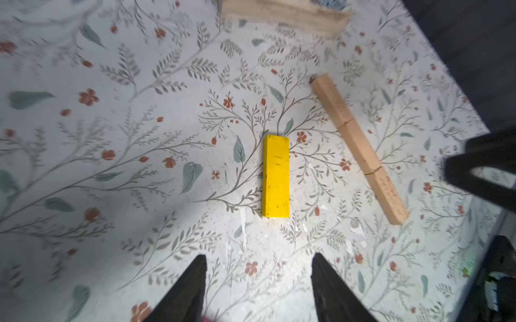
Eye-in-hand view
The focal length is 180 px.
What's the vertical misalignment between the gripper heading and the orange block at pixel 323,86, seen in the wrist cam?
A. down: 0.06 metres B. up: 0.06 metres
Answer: B.
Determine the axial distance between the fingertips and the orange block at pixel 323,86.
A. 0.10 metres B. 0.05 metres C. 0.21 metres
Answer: C.
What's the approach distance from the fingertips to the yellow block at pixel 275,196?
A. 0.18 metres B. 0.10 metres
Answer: B.
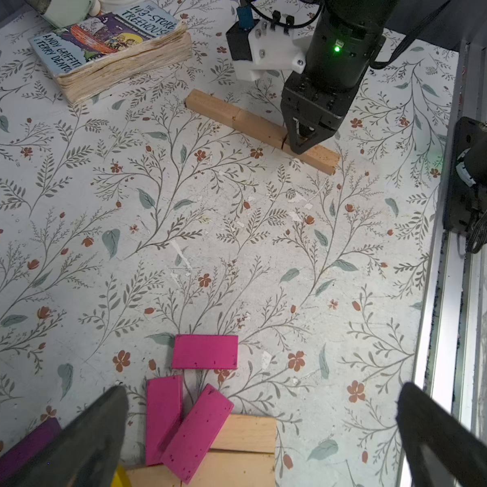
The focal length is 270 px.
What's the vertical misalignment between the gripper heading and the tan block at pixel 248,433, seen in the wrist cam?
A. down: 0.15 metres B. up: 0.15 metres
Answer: A.
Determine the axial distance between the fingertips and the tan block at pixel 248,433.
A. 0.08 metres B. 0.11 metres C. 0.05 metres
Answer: A.
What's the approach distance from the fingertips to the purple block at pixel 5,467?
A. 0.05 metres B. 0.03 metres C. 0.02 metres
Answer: A.
